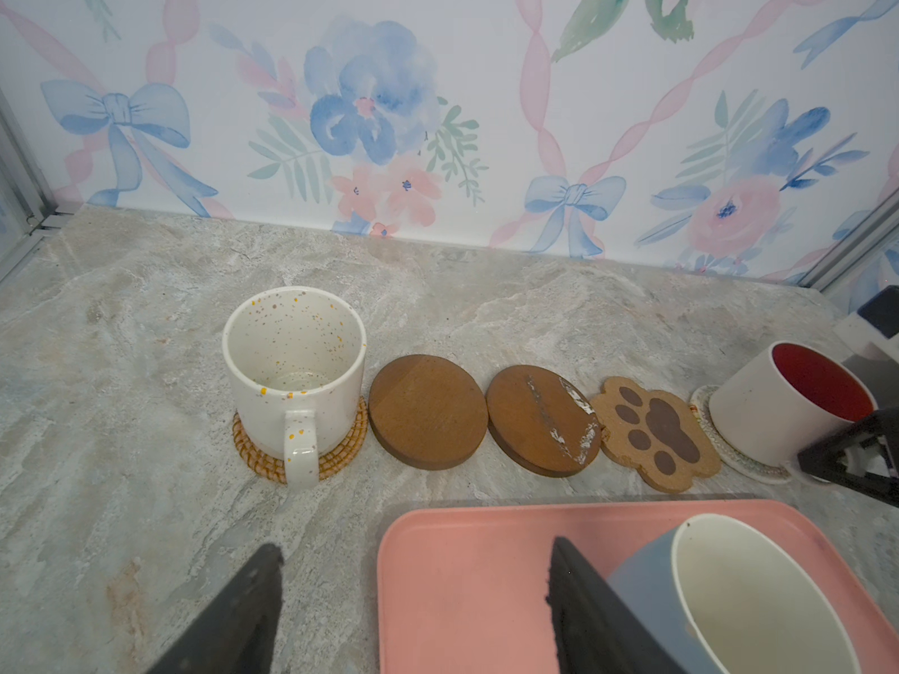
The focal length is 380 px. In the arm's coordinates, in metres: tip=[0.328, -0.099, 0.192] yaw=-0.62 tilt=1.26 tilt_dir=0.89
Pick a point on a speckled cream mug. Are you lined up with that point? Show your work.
Speckled cream mug: at (291, 333)
Spot straight below the gripper: (358, 664)
Error right in the picture ≈ -0.072 m
Error up in the picture ≈ 0.181 m
Picture right, in the arm's axes = (cos(yaw), sin(yaw)) = (cos(-0.62), sin(-0.62)) = (0.814, -0.581)
Picture up, in the arm's axes = (-sin(yaw), cos(yaw)) = (0.581, 0.814)
Move = error right × picture right + error up × picture up = -0.072 × (0.814, -0.581) + 0.181 × (0.581, 0.814) = (0.047, 0.189) m
Target = tip + move = (0.328, -0.099) + (0.047, 0.189) = (0.375, 0.090) m
Length of the move = √(0.047² + 0.189²) = 0.195 m
Lined up (within 0.02 m)? 0.195 ≥ 0.02, so no
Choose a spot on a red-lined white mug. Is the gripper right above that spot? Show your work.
Red-lined white mug: at (794, 396)
Spot straight below the gripper: (358, 664)
Error right in the picture ≈ 0.343 m
Error up in the picture ≈ 0.160 m
Picture right, in the arm's axes = (cos(yaw), sin(yaw)) = (cos(-0.62), sin(-0.62)) = (0.814, -0.581)
Picture up, in the arm's axes = (-sin(yaw), cos(yaw)) = (0.581, 0.814)
Move = error right × picture right + error up × picture up = 0.343 × (0.814, -0.581) + 0.160 × (0.581, 0.814) = (0.372, -0.069) m
Target = tip + move = (0.328, -0.099) + (0.372, -0.069) = (0.700, -0.168) m
Length of the move = √(0.372² + (-0.069)²) = 0.378 m
Lined up (within 0.02 m)? 0.378 ≥ 0.02, so no
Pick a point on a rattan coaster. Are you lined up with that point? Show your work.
Rattan coaster: at (266, 464)
Spot straight below the gripper: (358, 664)
Error right in the picture ≈ -0.079 m
Error up in the picture ≈ 0.109 m
Picture right, in the arm's axes = (cos(yaw), sin(yaw)) = (cos(-0.62), sin(-0.62)) = (0.814, -0.581)
Picture up, in the arm's axes = (-sin(yaw), cos(yaw)) = (0.581, 0.814)
Move = error right × picture right + error up × picture up = -0.079 × (0.814, -0.581) + 0.109 × (0.581, 0.814) = (-0.001, 0.135) m
Target = tip + move = (0.328, -0.099) + (-0.001, 0.135) = (0.327, 0.036) m
Length of the move = √((-0.001)² + 0.135²) = 0.135 m
Lined up (within 0.02 m)? 0.135 ≥ 0.02, so no
